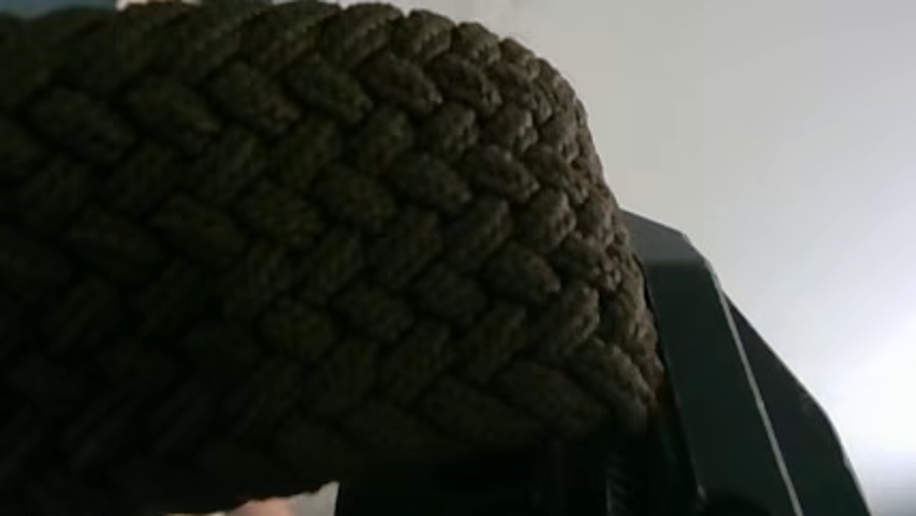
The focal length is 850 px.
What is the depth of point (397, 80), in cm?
6.3
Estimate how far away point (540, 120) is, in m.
0.07
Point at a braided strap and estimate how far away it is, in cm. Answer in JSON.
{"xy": [178, 258], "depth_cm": 5.8}
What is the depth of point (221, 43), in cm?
6.2
